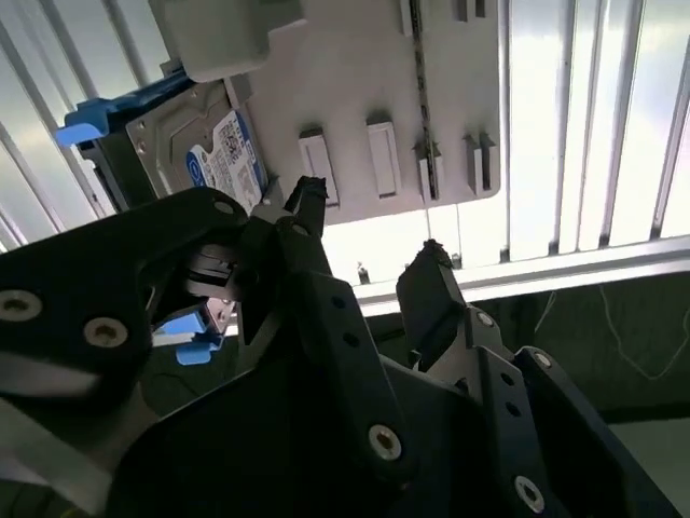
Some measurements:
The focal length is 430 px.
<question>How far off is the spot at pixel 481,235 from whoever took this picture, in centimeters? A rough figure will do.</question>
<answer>35 centimeters</answer>
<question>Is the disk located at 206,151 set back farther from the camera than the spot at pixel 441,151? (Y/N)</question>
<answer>N</answer>
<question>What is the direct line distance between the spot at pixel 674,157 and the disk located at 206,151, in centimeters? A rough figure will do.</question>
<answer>32 centimeters</answer>
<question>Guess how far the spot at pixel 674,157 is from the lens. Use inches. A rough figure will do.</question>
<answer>12 inches</answer>
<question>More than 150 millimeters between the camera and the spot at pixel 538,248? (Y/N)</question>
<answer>Y</answer>
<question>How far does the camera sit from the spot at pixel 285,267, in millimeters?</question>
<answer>101 millimeters</answer>
